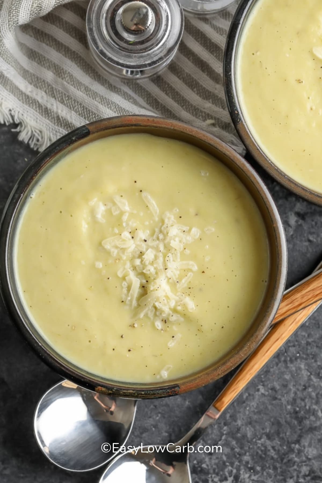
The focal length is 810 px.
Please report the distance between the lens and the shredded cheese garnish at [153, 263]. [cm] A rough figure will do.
36 centimeters
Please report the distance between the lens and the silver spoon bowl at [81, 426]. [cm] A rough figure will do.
41 centimeters
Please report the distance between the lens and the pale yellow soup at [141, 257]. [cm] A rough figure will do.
36 centimeters
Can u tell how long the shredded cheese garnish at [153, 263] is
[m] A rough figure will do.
0.08 meters
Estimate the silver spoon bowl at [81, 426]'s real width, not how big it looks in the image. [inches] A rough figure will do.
2 inches
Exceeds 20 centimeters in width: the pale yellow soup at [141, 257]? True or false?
false
